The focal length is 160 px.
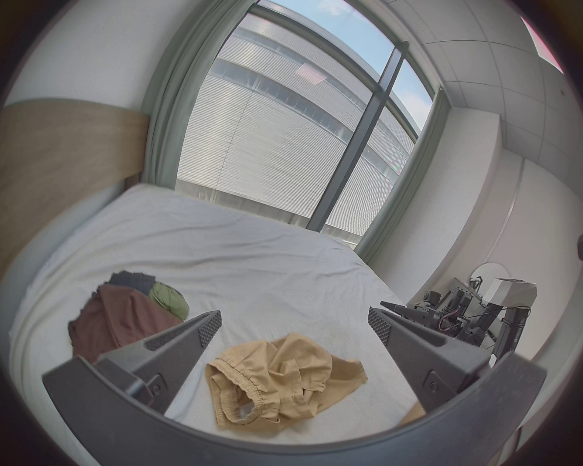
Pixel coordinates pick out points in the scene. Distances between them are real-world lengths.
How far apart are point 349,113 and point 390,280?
1.997m

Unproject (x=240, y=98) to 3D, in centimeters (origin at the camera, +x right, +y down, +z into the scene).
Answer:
(-37.6, -98.2, 90.6)

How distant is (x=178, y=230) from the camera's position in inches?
25.45

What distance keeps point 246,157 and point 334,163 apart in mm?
856

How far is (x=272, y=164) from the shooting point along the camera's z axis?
1.248 metres

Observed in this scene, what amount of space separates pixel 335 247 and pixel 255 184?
0.921 metres

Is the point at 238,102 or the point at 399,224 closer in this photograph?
the point at 238,102

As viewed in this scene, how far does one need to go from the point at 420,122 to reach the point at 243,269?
2581 millimetres

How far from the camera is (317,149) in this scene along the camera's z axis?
1.322 m

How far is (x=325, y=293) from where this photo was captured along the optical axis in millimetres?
743

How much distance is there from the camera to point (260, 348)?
0.334m

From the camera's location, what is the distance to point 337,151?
140.4cm

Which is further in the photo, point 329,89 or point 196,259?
point 329,89

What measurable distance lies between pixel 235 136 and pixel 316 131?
27.15 inches

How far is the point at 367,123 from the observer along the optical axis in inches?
49.23

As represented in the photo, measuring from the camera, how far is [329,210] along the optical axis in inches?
62.05

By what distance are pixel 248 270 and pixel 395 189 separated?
1.841 metres

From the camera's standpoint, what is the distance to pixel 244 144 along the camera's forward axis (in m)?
1.090

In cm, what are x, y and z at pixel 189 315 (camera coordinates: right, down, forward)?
(-28.8, 23.2, 36.6)

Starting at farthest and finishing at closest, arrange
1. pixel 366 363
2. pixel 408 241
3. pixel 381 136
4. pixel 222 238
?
pixel 408 241, pixel 381 136, pixel 222 238, pixel 366 363

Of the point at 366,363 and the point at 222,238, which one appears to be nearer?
the point at 366,363

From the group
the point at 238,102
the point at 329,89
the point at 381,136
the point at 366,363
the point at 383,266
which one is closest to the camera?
the point at 366,363

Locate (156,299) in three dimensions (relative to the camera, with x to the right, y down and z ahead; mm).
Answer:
(-352, 175, 312)
